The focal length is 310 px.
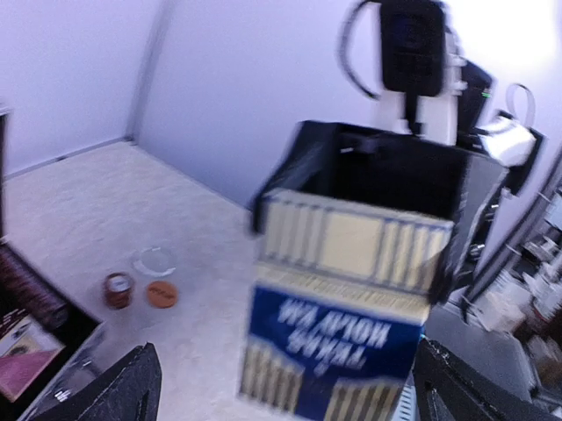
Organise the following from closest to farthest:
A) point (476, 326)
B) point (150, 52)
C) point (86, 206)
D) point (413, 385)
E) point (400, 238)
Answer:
point (400, 238) < point (413, 385) < point (86, 206) < point (476, 326) < point (150, 52)

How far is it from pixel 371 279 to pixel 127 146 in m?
0.785

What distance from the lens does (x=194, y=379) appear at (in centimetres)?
32.7

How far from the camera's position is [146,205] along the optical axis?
1.867ft

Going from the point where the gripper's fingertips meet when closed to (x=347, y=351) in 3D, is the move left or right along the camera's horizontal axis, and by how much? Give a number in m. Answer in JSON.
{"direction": "right", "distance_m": 0.021}

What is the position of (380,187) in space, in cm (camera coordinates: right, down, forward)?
(5.4, -1.3, 16.4)

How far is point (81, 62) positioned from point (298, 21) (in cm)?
48.0

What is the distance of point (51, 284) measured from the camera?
0.305 m

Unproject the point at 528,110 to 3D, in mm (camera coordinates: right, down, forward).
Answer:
(524, -215, 489)

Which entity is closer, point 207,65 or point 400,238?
point 400,238

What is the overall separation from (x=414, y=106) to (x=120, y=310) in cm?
40.3

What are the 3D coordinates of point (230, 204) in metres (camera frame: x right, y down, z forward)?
(-0.115, -0.014, 0.693)

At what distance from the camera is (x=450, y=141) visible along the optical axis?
0.495 feet

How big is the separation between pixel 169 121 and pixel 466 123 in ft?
2.450

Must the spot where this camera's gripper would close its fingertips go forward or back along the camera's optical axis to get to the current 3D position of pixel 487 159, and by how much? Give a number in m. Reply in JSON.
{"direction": "forward", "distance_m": 0.024}

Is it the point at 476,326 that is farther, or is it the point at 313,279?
the point at 476,326

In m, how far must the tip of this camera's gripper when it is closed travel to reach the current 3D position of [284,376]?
0.017

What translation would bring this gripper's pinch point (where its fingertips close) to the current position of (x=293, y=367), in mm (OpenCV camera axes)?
(3, 7, 11)

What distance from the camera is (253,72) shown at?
0.660 metres

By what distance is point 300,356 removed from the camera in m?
0.104

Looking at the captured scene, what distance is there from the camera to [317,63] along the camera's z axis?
0.609m

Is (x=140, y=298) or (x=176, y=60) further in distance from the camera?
(x=176, y=60)

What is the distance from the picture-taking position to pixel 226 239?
1.922ft

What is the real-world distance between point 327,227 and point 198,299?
38.5 cm

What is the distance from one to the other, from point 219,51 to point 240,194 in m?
0.363

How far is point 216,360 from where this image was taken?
1.189 feet

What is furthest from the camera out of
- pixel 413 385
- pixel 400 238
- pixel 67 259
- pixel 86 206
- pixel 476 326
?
pixel 476 326
